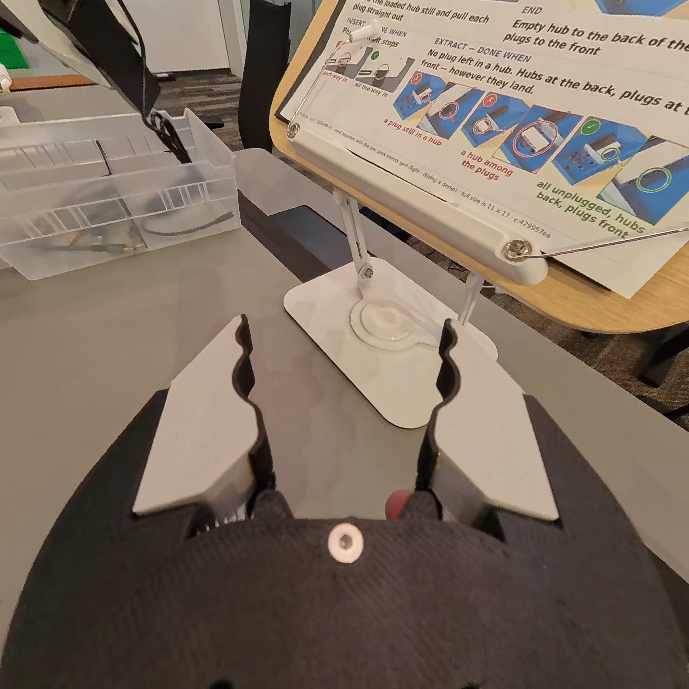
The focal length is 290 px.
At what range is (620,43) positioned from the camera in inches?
5.50

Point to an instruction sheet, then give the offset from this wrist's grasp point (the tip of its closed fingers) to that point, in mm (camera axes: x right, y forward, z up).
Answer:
[522, 112], offset (97, 6, 113)

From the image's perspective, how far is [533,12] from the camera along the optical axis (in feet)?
0.526

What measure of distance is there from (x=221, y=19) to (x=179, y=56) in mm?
733

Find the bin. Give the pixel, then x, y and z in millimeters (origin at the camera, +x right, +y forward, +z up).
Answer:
(209,175), at (-173, 368, 215)

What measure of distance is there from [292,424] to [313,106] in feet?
0.882

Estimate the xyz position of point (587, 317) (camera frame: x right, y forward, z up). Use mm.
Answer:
(121, 144, 13)

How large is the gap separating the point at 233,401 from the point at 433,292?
1.158ft

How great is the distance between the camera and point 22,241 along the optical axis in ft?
1.043

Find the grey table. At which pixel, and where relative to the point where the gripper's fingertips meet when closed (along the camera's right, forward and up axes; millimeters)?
[93,335], offset (-270, 158, -5)

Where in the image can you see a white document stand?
(335, 335)

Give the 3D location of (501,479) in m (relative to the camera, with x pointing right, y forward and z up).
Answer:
(0.035, 0.064, -0.030)

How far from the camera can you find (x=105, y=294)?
34.7 cm

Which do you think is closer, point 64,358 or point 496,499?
point 496,499

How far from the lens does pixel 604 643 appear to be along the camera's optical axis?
0.042m

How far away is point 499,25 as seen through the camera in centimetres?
16.9

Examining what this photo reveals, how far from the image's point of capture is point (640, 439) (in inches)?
10.91

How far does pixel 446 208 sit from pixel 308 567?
169 millimetres

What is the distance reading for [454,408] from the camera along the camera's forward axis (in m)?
0.082

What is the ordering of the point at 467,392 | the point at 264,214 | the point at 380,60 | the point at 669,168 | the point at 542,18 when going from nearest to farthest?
the point at 467,392, the point at 669,168, the point at 542,18, the point at 380,60, the point at 264,214

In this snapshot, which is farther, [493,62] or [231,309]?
[231,309]
